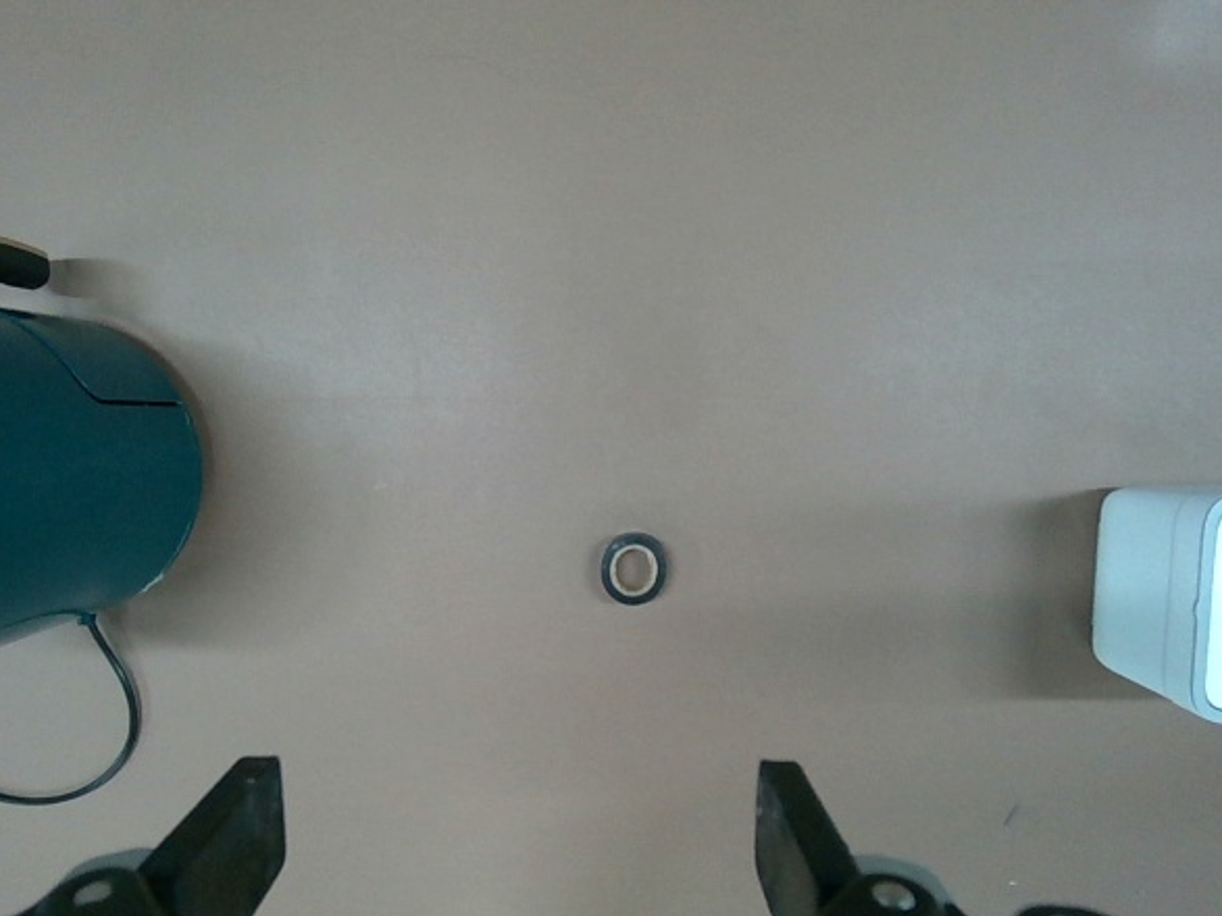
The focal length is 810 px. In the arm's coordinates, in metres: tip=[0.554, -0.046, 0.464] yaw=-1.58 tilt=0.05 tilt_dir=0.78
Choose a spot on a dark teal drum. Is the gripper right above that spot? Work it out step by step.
Dark teal drum: at (26, 502)
Spot straight below the gripper: (578, 554)
Gap right in the image ≈ -0.295 m
Gap up in the image ≈ 0.055 m
Image right, in the arm's axes = (cos(yaw), sin(yaw)) = (cos(-1.58), sin(-1.58)) = (-0.009, -1.000)
Image up, in the arm's axes = (-sin(yaw), cos(yaw)) = (1.000, -0.009)
Move = gap right × image right + gap up × image up = -0.295 × (-0.009, -1.000) + 0.055 × (1.000, -0.009) = (0.058, 0.295) m
New position = tip + move = (0.554, -0.046) + (0.058, 0.295) = (0.612, 0.249) m
Length of the move = √(0.058² + 0.295²) = 0.301 m
Lined up (within 0.02 m)? 0.301 ≥ 0.02, so no
